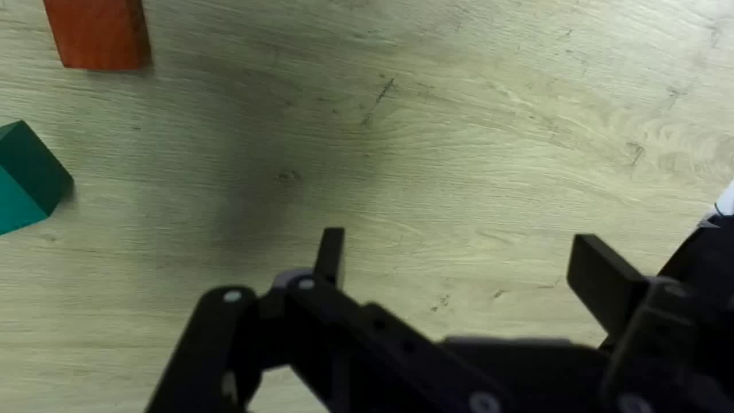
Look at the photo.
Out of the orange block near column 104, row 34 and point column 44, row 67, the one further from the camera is point column 44, row 67.
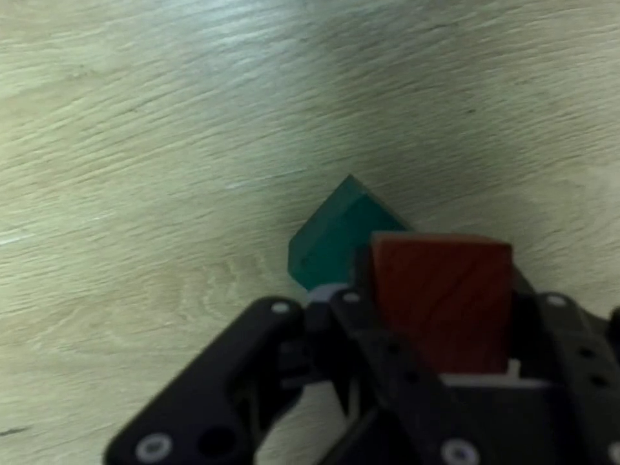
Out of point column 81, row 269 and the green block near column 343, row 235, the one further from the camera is point column 81, row 269.
